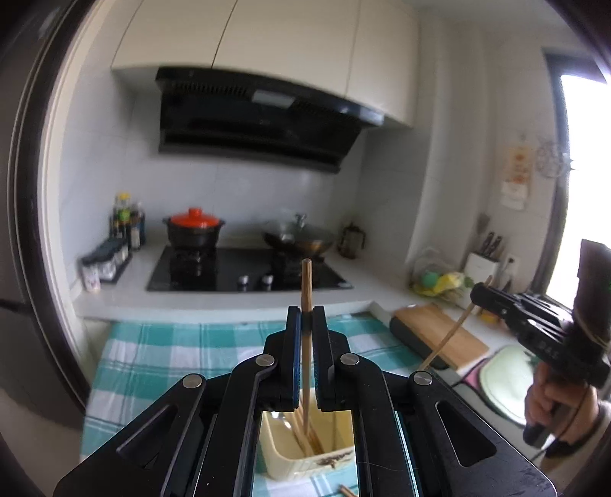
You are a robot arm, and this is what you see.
Prompt: What's the range from the camera to the surface at (277, 148), in centimeters?
Response: 101.0 cm

Prompt: What's the camera depth reading for the surface at (141, 262), in centimeters?
Response: 78.1 cm

Prompt: How far is the surface at (282, 168) to the surface at (141, 262), in centimeters?
Response: 80.5 cm

Prompt: Report the depth value at the surface at (247, 78). [centimeters]
Response: 62.1 cm

Prompt: depth check: the surface at (282, 168) beyond the surface at (466, 296)? Answer yes or no.
Response: Yes

Prompt: For this image, determine the depth of the surface at (126, 199). [centimeters]
Response: 81.7 cm

